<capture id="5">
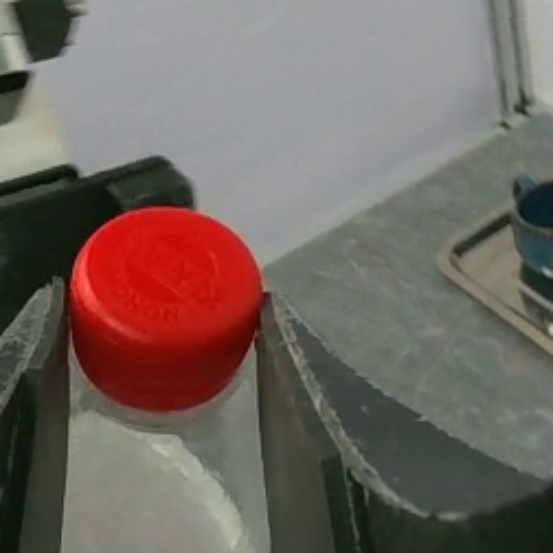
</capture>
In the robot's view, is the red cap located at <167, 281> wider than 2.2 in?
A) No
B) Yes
A
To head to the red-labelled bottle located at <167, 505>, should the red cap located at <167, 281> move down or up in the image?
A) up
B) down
B
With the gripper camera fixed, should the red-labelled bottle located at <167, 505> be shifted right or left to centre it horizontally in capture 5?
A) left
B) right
B
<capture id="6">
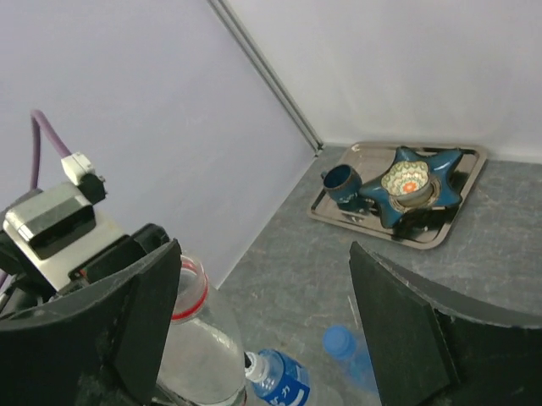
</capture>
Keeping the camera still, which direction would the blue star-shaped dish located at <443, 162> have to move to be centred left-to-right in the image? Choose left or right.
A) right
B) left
B
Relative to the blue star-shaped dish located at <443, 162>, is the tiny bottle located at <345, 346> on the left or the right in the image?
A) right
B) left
B
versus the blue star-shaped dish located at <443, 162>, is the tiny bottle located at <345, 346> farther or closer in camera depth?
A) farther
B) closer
B
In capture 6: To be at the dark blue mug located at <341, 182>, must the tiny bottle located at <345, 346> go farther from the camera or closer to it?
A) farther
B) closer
A
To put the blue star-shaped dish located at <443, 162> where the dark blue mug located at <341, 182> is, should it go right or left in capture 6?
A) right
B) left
B
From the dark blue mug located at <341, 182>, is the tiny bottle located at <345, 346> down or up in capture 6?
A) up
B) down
B
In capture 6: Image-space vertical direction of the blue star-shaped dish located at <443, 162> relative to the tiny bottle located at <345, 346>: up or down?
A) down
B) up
B
